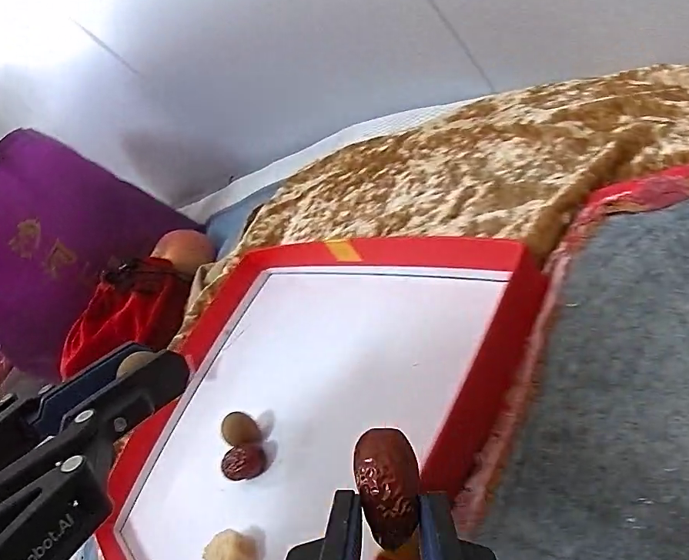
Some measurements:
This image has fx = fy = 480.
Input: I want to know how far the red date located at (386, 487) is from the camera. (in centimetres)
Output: 11.1cm.
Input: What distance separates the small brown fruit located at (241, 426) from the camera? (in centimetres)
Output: Depth: 25.7cm.
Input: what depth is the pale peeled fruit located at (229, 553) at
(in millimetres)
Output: It's about 204mm away.
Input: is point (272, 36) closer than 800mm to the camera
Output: yes
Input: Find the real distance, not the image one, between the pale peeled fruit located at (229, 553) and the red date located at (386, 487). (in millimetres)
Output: That's roughly 142mm.
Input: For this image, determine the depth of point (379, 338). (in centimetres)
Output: 25.8cm, roughly.
